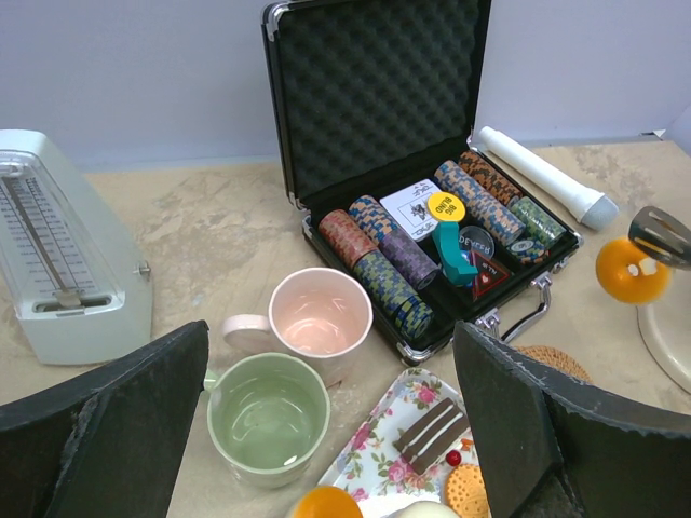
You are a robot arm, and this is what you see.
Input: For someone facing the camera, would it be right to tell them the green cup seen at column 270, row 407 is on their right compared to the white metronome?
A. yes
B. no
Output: B
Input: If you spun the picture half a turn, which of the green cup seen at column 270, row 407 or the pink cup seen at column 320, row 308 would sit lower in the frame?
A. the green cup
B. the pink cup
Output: B
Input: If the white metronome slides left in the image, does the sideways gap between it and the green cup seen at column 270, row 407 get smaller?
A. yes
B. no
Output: B
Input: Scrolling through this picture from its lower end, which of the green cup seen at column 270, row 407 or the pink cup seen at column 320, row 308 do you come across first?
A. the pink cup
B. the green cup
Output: B
